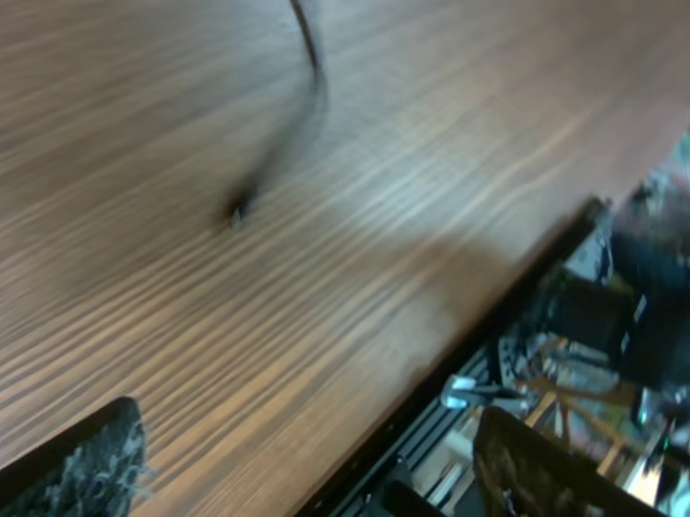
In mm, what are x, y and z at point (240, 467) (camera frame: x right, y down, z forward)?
(-63, 126, 276)

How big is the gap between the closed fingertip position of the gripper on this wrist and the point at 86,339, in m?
0.141

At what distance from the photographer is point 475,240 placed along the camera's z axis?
15.18 inches

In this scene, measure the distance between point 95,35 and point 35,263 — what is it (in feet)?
0.287

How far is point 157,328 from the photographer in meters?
0.212

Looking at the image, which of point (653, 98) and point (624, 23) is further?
point (653, 98)

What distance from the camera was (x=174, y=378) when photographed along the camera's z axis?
22.6 cm

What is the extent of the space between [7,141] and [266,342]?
0.517 feet

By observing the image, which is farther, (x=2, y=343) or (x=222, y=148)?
(x=222, y=148)

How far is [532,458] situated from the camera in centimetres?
7.7

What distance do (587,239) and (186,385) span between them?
0.419m

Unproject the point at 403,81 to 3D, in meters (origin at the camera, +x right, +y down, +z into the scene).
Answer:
(0.034, -0.104, 0.277)

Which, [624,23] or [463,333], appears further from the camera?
[624,23]

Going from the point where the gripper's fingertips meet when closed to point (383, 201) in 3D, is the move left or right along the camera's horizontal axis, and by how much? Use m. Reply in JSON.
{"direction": "right", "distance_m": 0.030}

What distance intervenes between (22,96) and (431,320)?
30.6 cm

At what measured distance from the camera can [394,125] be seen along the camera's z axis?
28.3 cm

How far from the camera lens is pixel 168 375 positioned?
0.734 feet

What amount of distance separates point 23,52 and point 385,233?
213 millimetres

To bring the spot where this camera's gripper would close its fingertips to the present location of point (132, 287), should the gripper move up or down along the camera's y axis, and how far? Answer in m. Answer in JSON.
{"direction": "up", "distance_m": 0.021}

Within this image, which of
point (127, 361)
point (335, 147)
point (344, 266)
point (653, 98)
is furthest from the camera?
point (653, 98)

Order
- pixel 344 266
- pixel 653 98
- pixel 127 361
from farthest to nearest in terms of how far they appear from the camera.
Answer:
pixel 653 98 > pixel 344 266 > pixel 127 361

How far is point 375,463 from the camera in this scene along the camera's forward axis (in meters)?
0.349

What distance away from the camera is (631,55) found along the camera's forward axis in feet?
1.612

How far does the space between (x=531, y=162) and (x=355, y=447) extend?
279 millimetres

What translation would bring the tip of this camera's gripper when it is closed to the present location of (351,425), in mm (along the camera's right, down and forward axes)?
(11, 89, 248)

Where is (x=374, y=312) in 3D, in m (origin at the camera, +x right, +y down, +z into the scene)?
(0.020, 0.037, 0.321)

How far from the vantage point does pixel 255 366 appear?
0.857 feet
